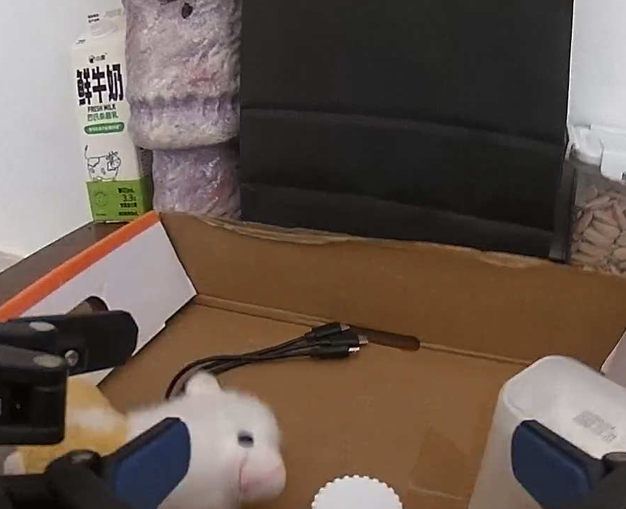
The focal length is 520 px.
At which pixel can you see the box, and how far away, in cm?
(422, 278), 30.7 cm

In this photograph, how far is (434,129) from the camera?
0.356 metres

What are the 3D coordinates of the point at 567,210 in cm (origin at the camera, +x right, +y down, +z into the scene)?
(18.2, -3.5, 34.4)

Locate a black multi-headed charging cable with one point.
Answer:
(282, 348)

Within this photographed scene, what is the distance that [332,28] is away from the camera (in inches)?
14.32

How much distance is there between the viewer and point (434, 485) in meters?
0.224

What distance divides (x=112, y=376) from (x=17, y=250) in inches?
28.09

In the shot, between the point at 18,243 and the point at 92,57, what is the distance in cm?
51.9

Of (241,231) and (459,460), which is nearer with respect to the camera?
(459,460)

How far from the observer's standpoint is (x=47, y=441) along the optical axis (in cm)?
10.0

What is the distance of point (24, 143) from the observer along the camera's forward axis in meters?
0.746

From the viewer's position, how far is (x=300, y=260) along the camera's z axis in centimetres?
33.4

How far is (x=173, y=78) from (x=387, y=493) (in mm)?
364

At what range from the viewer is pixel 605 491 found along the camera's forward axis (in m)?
0.069

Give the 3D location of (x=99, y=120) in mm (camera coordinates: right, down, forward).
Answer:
(-226, -144, 510)

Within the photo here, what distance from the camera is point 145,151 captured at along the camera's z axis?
0.534 metres

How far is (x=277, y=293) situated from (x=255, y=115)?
15.4 centimetres

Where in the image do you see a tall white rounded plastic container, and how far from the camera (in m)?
(495, 485), 0.168 m

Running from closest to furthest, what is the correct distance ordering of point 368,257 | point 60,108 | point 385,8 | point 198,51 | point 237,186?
point 368,257 → point 385,8 → point 198,51 → point 237,186 → point 60,108

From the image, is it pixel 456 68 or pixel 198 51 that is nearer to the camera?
pixel 456 68
